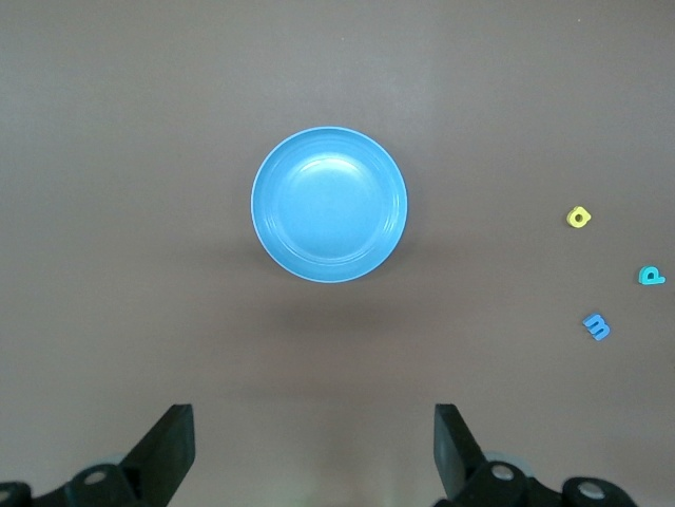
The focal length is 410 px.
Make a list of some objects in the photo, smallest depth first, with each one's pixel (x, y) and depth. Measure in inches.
1. blue plate: [329, 205], 21.1 in
2. yellow letter: [578, 217], 21.4 in
3. blue letter: [648, 275], 22.0 in
4. blue letter: [595, 323], 22.7 in

